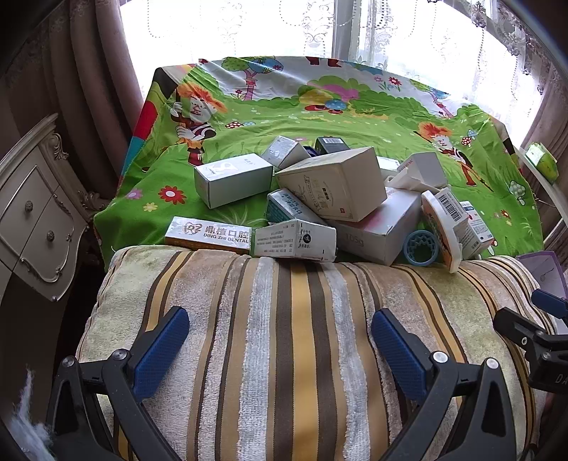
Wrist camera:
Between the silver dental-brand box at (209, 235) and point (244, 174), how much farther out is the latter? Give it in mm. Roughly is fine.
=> Point (244, 174) sits 40 millimeters further back.
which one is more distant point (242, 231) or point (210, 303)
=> It's point (242, 231).
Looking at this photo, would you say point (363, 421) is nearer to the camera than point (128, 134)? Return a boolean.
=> True
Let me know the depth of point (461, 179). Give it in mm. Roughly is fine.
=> The depth is 315 millimeters.
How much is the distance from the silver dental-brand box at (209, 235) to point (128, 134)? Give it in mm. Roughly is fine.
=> They're about 545 millimeters apart.
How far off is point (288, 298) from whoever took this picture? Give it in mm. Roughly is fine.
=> Roughly 114 millimeters from the viewpoint.
